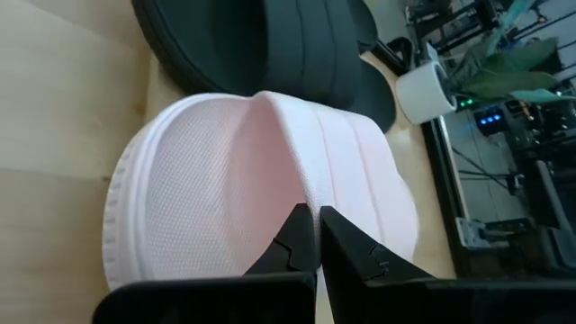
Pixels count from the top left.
Between the surface at column 450, row 33 and the surface at column 305, row 186, the more distant from the lens is the surface at column 450, row 33.
In camera coordinates, the surface at column 549, row 271 has a depth of 42 cm.
The depth of the surface at column 83, row 87 is 17 cm.
Out of the surface at column 328, row 269 and the surface at column 292, row 86, the one further from the camera is the surface at column 292, row 86.
The depth at the surface at column 13, row 220 is 13 cm.
